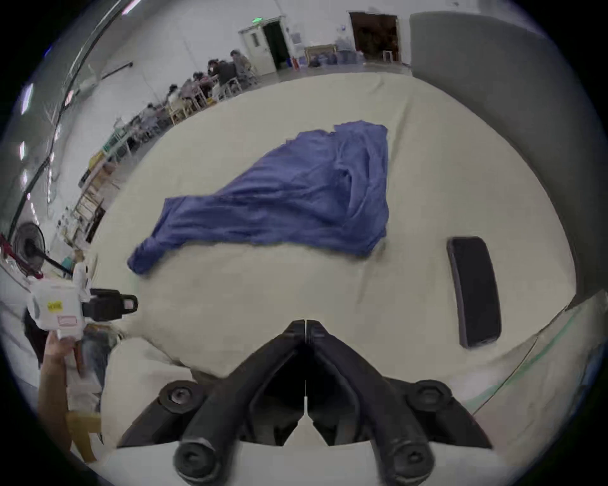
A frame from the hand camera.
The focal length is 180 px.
[request] I need to know: is the spot at pixel (346, 295) over 300 mm from the camera?
[reply] no
[request] From the camera, how far is the spot at pixel (220, 345) (millimetres)? Leave out the unit.
[reply] 190
[request] How far from the camera would you say the spot at pixel (383, 358) is (millimetres)? Leave out the unit.
[reply] 158
[request] What is the distance between the spot at pixel (421, 121) and the spot at pixel (383, 358), measured point to point (millimetres)? Leave out the unit.
[reply] 566
[request] Along the viewing direction, how far away is the spot at pixel (160, 230) (millimetres)? Leave out the unit.
[reply] 309
